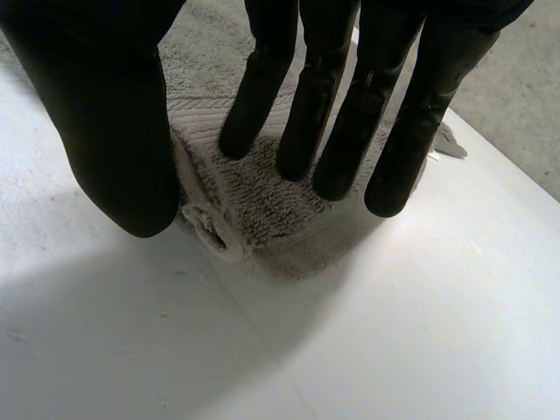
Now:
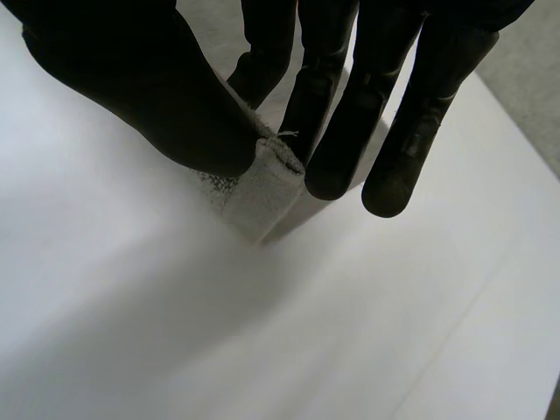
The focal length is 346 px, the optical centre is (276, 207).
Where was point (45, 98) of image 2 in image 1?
out of view
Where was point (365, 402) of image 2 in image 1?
out of view
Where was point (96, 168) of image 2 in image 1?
out of view
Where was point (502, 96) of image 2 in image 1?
[512, 152]
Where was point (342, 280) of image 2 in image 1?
out of view
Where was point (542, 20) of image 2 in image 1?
[542, 62]
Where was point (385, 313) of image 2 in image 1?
out of view
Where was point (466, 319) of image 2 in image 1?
out of view
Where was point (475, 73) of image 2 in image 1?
[473, 128]
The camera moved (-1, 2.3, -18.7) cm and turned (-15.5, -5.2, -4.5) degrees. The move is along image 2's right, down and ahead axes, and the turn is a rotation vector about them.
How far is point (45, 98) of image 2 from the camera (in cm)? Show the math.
Same point in image 1: out of view, so can't triangulate
Depth ≈ 23.0 cm
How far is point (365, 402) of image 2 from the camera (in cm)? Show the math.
Same point in image 1: out of view, so can't triangulate
Depth ≈ 26.0 cm
